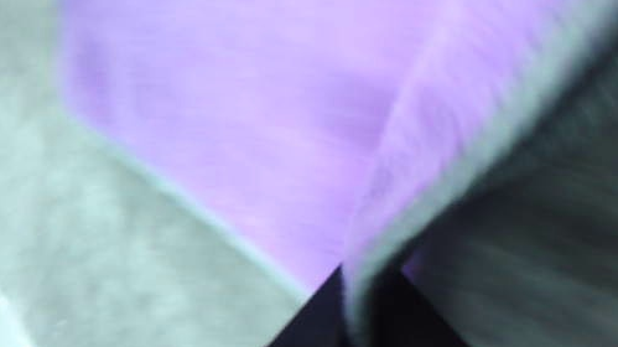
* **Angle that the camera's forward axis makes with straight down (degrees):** 49
